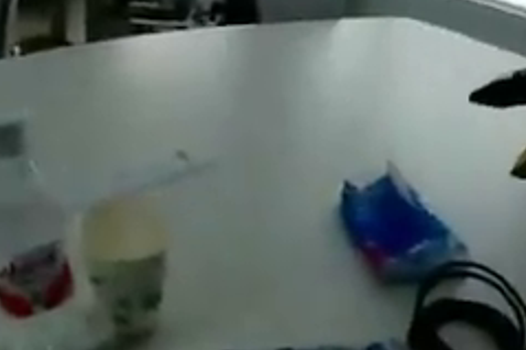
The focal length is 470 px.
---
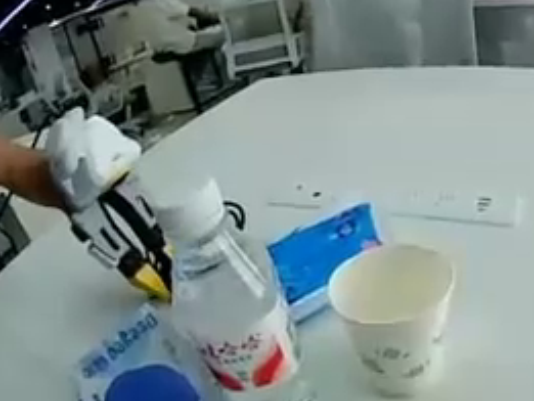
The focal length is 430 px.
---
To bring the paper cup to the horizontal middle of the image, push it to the left.
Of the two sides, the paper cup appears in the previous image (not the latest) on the left.
